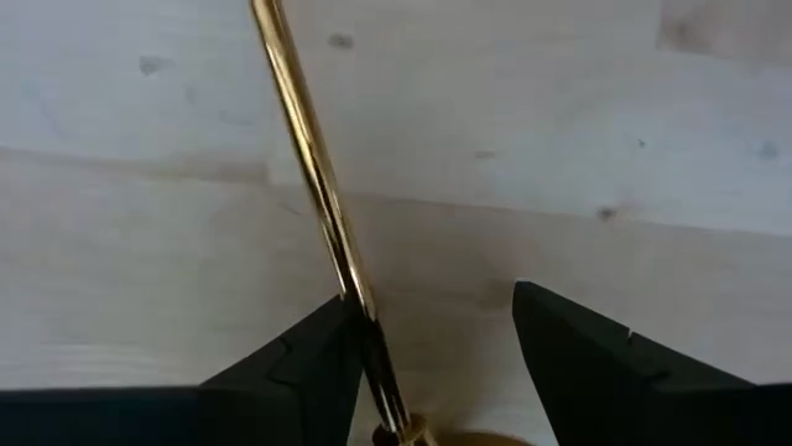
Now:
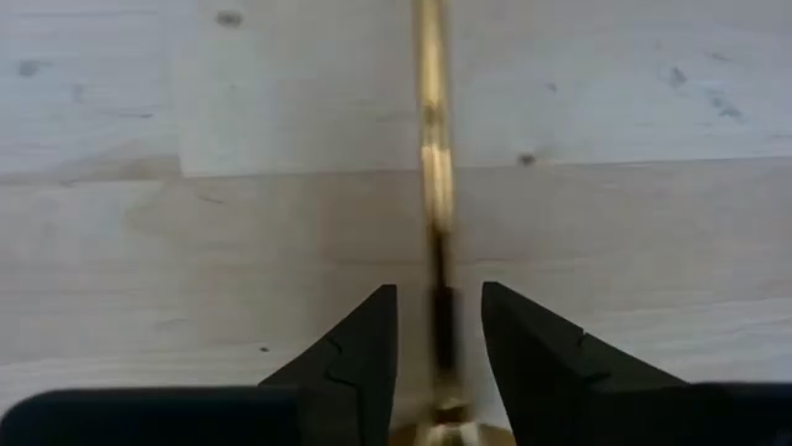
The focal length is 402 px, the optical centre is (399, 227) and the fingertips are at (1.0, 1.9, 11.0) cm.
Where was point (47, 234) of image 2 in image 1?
[131, 222]
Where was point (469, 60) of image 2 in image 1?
[563, 109]
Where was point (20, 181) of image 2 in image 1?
[119, 168]
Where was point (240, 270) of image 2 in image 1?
[303, 283]
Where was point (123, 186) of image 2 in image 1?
[211, 186]
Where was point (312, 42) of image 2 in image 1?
[414, 73]
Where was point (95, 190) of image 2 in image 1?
[184, 186]
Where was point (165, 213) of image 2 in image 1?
[244, 217]
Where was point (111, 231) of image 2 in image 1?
[191, 227]
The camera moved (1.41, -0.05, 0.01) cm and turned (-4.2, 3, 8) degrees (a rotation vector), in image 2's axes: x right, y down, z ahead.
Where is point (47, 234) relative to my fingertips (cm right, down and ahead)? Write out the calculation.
Match in image 1: (131, 222)
Lens distortion: small
With the camera's turn undone = (131, 222) rotated by (4.2, -3, -8) degrees = (99, 232)
Parallax in x = 99 - 47 = 52 px
Pixels from centre = 99 - 399 = -300 px
Depth = (focal length × move right - pixels from centre × move ahead) / parallax = (402 × 1.41 - (-300) × 0.01) / 52 = (566.82 - (-3)) / 52 = 569.82 / 52 = 11.0 cm
Right of the camera ≈ -9.8 cm
Down from the camera ≈ 0.2 cm
From the fingertips = (right, down, depth) - fingertips = (-9.8, 0.2, 11.0) - (1.0, 1.9, 11.0) = (-10.8, -1.7, 0.0) cm
Between the fingers? no
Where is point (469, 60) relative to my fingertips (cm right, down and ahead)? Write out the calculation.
Match in image 1: (563, 109)
Lens distortion: small
With the camera's turn undone = (563, 109) rotated by (4.2, -3, -8) degrees = (523, 58)
Parallax in x = 523 - 469 = 54 px
Pixels from centre = 523 - 399 = 124 px
Depth = (focal length × move right - pixels from centre × move ahead) / parallax = (402 × 1.41 - 124 × 0.01) / 54 = (566.82 - 1.24) / 54 = 565.58 / 54 = 10.5 cm
Right of the camera = (x - centre x) × depth / focal length = (469 - 399) × 10.5 / 402 = 1.8 cm
Down from the camera = (y - centre y) × depth / focal length = (60 - 227) × 10.5 / 402 = -4.4 cm
From the fingertips = (right, down, depth) - fingertips = (1.8, -4.4, 10.5) - (1.0, 1.9, 11.0) = (0.8, -6.3, -0.5) cm
Between the fingers? no
